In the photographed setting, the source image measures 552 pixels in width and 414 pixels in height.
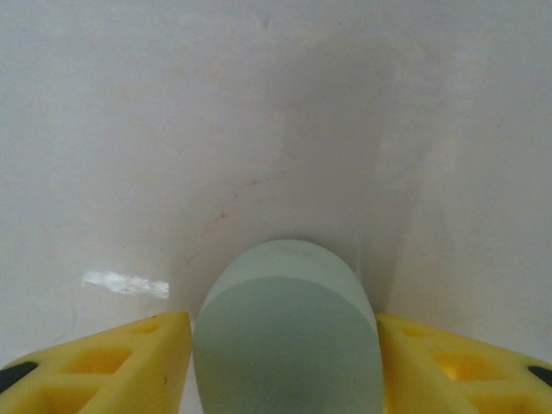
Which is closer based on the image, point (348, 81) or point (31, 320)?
point (348, 81)

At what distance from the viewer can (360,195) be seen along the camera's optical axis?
0.082m

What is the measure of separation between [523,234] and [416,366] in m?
0.044

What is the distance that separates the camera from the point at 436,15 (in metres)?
0.068

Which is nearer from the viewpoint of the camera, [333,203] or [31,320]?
[333,203]

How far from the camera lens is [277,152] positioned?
0.265 feet

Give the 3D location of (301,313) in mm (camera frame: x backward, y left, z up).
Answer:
(-68, -6, -22)

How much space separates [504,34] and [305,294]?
0.217 ft

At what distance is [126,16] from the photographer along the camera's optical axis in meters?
0.076

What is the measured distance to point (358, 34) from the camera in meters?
0.071

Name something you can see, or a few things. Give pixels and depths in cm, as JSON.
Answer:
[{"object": "mint case", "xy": [285, 337], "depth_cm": 6.8}]

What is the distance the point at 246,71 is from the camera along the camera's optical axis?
7.6cm

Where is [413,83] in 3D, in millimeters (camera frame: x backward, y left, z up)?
(-73, -30, 26)

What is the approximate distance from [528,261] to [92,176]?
4.42 inches

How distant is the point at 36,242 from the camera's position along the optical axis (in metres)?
0.098

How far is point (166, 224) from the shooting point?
91 millimetres
